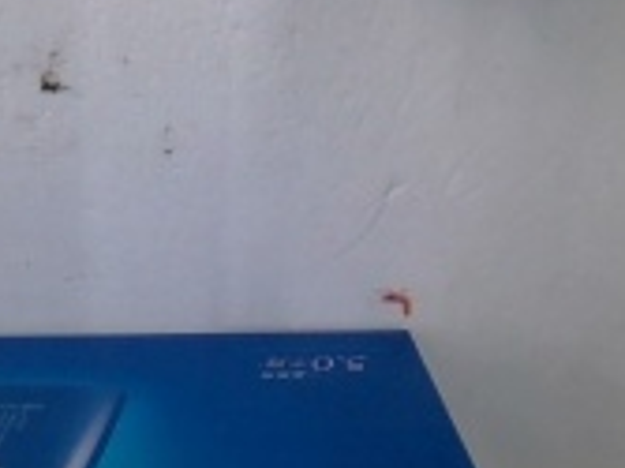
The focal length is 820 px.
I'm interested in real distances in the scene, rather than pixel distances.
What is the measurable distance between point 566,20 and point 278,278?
0.402ft

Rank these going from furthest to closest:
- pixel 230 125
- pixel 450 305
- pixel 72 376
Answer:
1. pixel 450 305
2. pixel 230 125
3. pixel 72 376

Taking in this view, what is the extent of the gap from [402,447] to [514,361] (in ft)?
0.327

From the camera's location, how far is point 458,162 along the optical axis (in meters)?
0.274

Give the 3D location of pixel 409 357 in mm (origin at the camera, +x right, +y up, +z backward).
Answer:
(30, -40, -262)

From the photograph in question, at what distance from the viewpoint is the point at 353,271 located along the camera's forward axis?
0.917 ft

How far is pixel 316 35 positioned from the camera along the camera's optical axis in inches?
10.20

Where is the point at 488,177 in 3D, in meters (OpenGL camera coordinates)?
(0.057, 0.018, -0.276)

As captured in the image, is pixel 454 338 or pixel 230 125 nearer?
pixel 230 125

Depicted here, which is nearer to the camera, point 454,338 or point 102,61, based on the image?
point 102,61

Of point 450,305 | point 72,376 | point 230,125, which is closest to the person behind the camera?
point 72,376

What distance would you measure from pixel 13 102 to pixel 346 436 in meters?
0.148

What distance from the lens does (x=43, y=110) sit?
25.7 cm

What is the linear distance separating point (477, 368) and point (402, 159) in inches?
3.16

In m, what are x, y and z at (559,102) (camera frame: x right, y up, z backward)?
(0.078, 0.042, -0.272)

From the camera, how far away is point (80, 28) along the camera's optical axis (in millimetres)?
252

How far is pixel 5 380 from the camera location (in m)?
0.238

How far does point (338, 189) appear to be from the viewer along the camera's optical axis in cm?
27.2

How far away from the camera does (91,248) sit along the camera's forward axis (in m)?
0.269

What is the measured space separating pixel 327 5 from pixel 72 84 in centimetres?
8.4

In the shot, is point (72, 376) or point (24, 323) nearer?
point (72, 376)

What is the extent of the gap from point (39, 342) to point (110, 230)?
0.046 metres

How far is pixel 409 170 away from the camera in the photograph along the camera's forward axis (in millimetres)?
273
